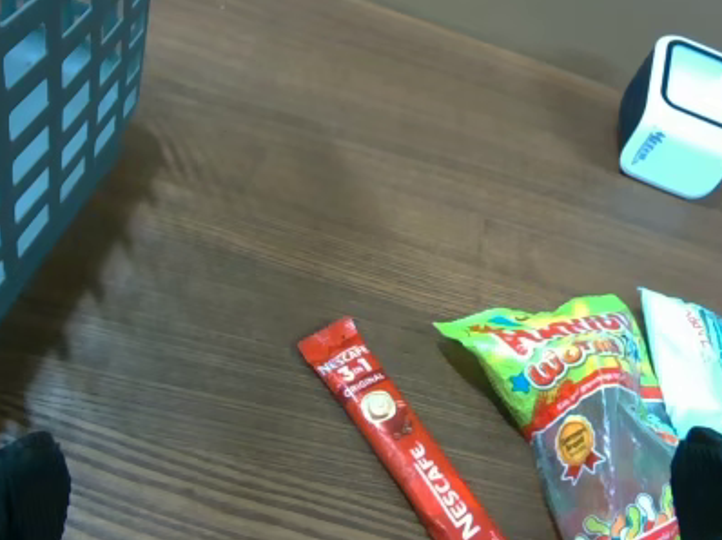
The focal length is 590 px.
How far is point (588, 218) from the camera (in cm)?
46.6
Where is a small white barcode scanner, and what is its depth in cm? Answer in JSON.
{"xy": [684, 100], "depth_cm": 49.6}
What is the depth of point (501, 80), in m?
0.577
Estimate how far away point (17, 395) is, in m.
0.264
